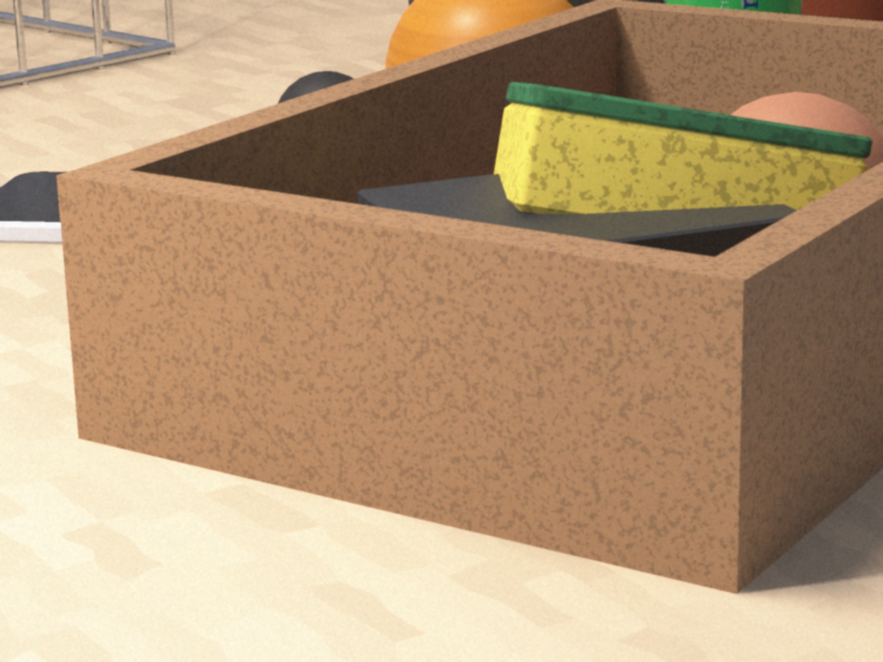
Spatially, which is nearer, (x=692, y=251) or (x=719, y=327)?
(x=719, y=327)

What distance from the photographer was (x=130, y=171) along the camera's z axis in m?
0.578

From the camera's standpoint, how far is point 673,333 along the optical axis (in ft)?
1.592

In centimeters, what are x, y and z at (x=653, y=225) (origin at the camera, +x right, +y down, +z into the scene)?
(5.6, -2.8, 57.0)

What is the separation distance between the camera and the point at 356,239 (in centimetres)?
52.7

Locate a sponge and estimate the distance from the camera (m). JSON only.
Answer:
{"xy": [659, 155], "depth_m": 0.583}

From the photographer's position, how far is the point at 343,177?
0.665 m

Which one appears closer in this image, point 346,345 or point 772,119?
point 346,345

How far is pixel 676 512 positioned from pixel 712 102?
0.316 m

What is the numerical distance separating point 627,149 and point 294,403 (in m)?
0.114

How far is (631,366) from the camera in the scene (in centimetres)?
49.4

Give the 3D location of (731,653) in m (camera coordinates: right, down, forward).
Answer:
(0.063, 0.070, 0.468)

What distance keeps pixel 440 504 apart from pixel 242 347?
6.7 cm

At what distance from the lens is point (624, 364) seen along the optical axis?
0.495 m

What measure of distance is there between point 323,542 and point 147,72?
23.24 inches

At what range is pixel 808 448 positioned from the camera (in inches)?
20.44

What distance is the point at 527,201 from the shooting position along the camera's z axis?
1.907ft

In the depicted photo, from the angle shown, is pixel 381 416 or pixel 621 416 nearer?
pixel 621 416
